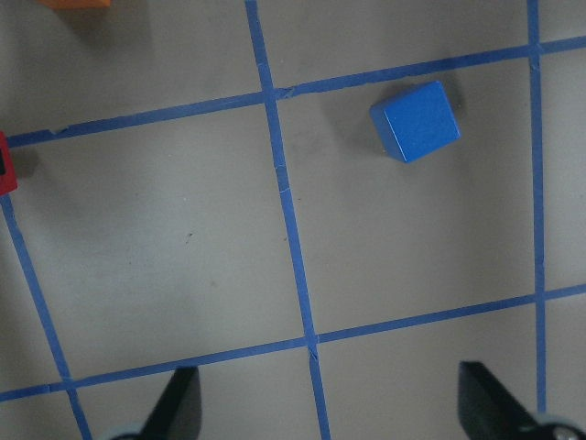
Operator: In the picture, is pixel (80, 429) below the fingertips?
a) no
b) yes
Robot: b
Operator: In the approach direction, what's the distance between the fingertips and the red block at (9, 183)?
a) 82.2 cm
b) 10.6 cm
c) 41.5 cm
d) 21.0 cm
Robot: d
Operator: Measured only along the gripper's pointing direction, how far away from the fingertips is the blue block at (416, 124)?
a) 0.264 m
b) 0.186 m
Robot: b
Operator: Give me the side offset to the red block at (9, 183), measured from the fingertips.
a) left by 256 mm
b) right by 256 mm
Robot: a
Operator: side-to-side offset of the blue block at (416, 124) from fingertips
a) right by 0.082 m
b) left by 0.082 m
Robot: a
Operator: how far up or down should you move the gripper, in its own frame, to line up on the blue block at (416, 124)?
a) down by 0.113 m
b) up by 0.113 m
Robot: b
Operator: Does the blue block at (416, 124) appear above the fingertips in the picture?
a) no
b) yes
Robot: b
